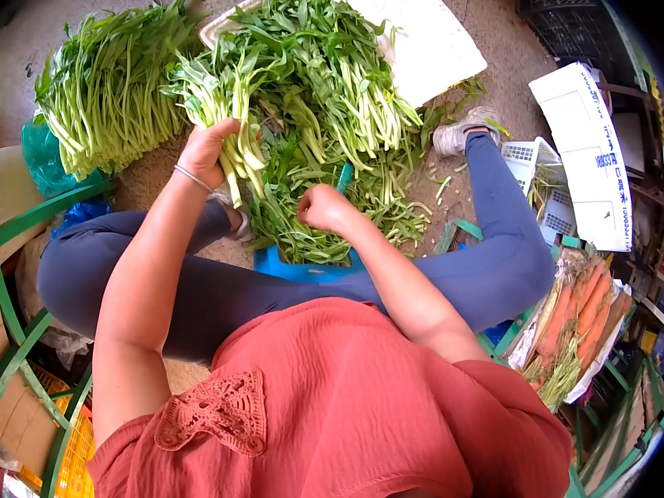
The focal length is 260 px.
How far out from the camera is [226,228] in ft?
1.55

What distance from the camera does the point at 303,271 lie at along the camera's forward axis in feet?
1.67

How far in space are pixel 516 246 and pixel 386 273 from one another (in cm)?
23.0

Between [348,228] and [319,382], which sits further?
[348,228]

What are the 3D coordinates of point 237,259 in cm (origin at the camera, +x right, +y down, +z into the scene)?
(-24.0, 2.5, 62.2)

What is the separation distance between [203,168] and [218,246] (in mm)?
383

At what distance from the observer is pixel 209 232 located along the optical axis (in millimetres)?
431

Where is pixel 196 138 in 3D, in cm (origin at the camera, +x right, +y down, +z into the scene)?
(-15.8, -13.4, 25.3)

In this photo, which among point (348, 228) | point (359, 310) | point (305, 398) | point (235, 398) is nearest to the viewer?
point (235, 398)

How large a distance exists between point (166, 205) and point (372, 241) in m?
0.26

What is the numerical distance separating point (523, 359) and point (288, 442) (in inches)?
19.32

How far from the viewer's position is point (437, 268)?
14.38 inches

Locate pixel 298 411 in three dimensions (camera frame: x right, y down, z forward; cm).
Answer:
(-2.5, 12.7, 17.0)

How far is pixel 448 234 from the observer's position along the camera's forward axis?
0.69 m

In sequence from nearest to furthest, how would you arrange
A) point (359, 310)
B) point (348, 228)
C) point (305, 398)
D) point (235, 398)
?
point (235, 398) < point (305, 398) < point (359, 310) < point (348, 228)

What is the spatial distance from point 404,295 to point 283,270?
26.1 cm

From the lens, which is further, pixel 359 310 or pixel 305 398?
pixel 359 310

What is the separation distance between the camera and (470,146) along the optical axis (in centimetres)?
50.6

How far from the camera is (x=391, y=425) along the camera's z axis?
0.439ft

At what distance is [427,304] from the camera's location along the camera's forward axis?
1.027ft

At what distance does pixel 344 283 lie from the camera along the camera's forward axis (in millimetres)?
416

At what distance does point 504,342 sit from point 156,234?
592 mm

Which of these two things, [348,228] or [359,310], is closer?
[359,310]
